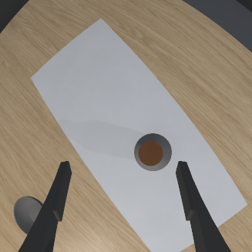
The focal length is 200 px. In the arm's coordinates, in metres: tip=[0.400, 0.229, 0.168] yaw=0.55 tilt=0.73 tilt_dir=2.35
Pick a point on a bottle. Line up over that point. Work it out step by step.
Bottle: pixel (153, 152)
Where the gripper would land if lowered straight down: (145, 155)
Error right in the image ≈ 0.009 m
Error up in the image ≈ 0.004 m
Image right, in the arm's axes = (cos(yaw), sin(yaw)) = (cos(0.55), sin(0.55)) = (0.853, 0.523)
Image up, in the arm's axes = (-sin(yaw), cos(yaw)) = (-0.523, 0.853)
Move = error right × image right + error up × image up = 0.009 × (0.853, 0.523) + 0.004 × (-0.523, 0.853) = (0.006, 0.008) m
Goal = tip + move = (0.400, 0.229) + (0.006, 0.008) = (0.406, 0.237) m
Length of the move = √(0.006² + 0.008²) = 0.010 m
Lined up before the move (within 0.02 m)? 0.010 < 0.02, so yes
